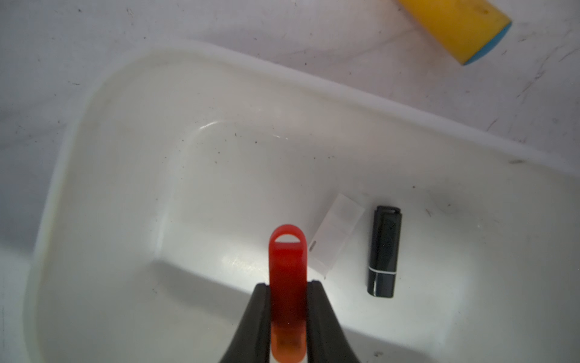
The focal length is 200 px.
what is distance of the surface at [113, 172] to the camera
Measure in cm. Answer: 11.1 centimeters.
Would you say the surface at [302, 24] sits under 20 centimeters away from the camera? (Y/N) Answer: Y.
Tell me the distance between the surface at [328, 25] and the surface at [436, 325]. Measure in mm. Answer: 214 millimeters.
